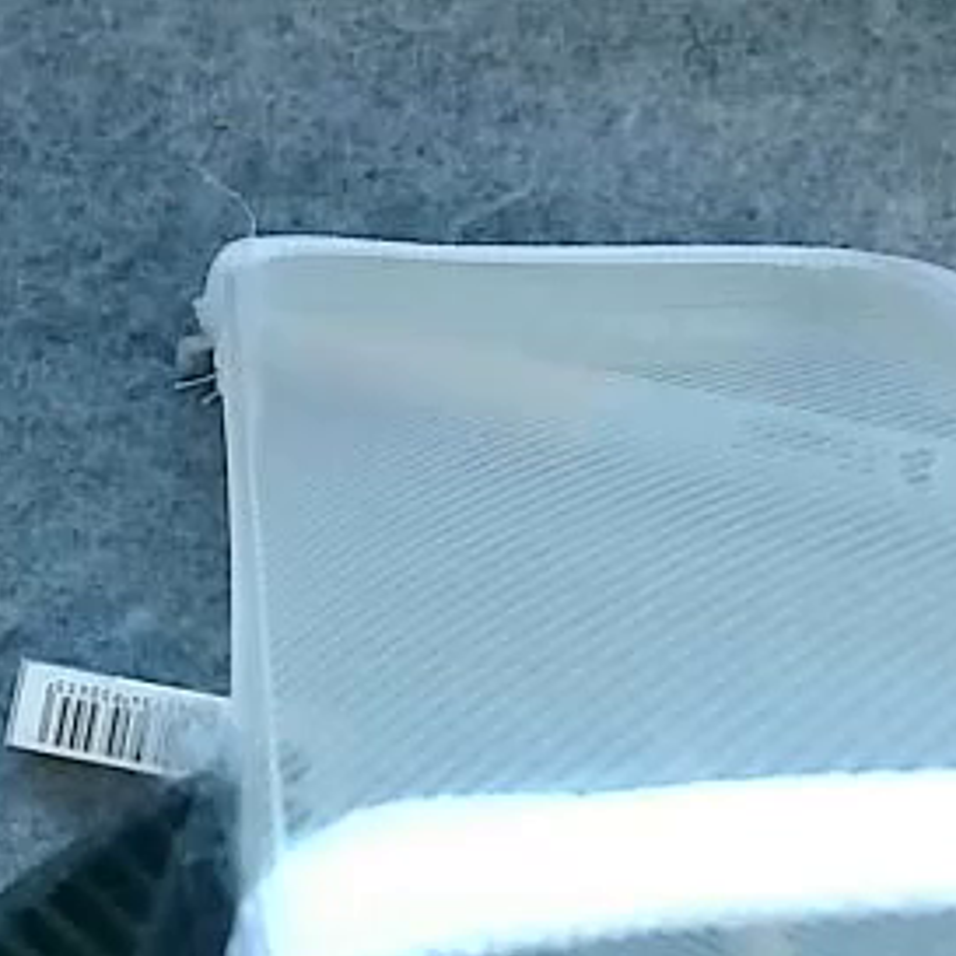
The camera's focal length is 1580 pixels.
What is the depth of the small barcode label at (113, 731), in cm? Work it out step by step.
Physical size ≈ 1.5 cm
Endpoints: (107, 765), (123, 679)
Apparent size = sqrt((123 - 107)^2 + (765 - 679)^2) = 87 px
Distance from the camera = focal length * physical size / apparent size = 1580 * 1.5 / 87 = 27.2 cm
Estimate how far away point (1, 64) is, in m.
0.29
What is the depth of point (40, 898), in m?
0.12
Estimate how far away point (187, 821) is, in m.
0.13
